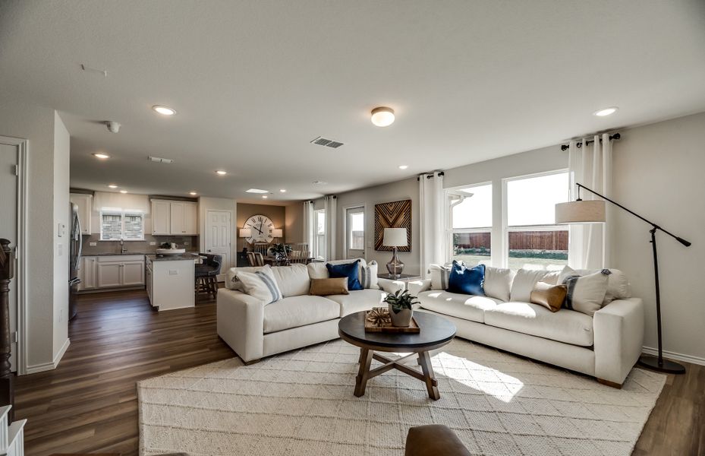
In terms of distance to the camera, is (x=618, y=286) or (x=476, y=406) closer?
(x=476, y=406)

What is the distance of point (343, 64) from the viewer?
2109mm

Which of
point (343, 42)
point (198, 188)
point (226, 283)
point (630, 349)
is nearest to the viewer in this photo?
point (343, 42)

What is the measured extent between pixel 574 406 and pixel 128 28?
3869mm

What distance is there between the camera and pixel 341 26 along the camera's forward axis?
5.67 feet

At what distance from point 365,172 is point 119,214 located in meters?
6.63

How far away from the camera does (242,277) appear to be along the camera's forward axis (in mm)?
3334

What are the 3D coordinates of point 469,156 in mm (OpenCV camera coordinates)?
(1739, -1067, 4473)

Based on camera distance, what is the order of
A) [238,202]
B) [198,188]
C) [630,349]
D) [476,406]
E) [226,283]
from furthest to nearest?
1. [238,202]
2. [198,188]
3. [226,283]
4. [630,349]
5. [476,406]

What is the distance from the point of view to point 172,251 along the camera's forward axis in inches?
253

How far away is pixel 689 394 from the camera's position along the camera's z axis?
2391mm

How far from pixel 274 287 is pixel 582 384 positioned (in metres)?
3.07

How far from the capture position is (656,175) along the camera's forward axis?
10.6 ft

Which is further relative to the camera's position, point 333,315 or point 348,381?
point 333,315

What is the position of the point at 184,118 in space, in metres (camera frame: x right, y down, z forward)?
(-1.70, -1.11, 3.05)

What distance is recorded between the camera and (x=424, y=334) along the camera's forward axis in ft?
7.68

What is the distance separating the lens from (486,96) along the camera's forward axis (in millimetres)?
2590

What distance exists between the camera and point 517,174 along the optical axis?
4367 millimetres

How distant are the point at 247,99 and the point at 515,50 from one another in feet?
6.88

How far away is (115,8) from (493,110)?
9.52 ft

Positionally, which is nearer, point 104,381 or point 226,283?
point 104,381

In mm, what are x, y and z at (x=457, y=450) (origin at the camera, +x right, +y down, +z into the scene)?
(248, 526, 712)

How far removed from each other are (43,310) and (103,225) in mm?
5810
